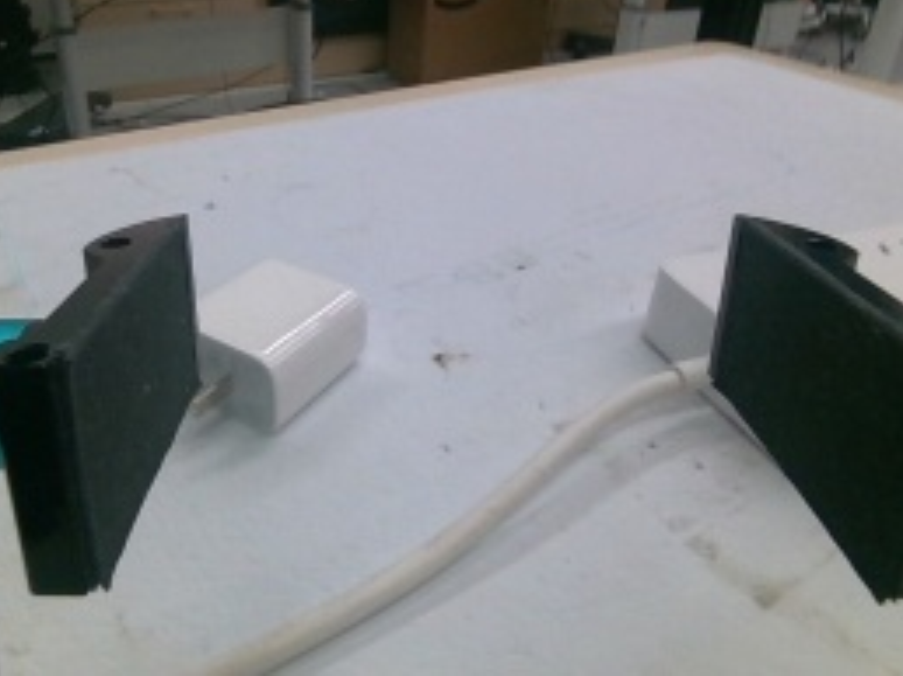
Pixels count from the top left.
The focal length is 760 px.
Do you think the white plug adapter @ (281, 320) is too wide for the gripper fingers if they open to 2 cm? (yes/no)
yes
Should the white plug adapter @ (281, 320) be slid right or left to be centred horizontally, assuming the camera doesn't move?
right
